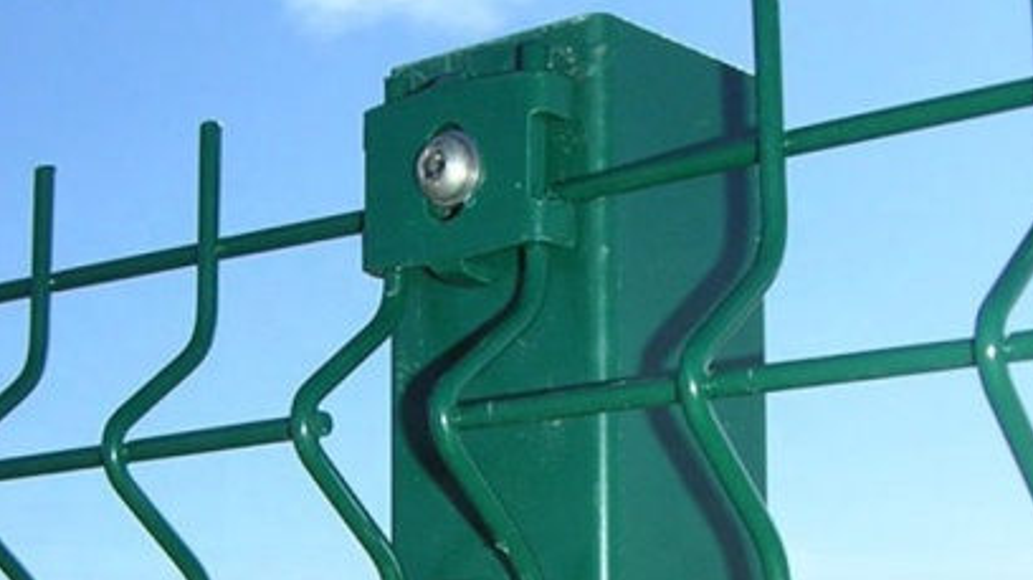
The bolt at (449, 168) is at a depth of 55.0 centimeters.
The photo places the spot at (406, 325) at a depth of 58.1 centimeters.
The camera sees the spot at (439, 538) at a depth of 56.7 centimeters.
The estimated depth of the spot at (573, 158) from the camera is 55.2 centimeters.
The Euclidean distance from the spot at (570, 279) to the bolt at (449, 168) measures 3.5 centimeters.
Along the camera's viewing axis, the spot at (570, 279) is 54.9 centimeters out.
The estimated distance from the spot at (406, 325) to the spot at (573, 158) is 5.6 centimeters.
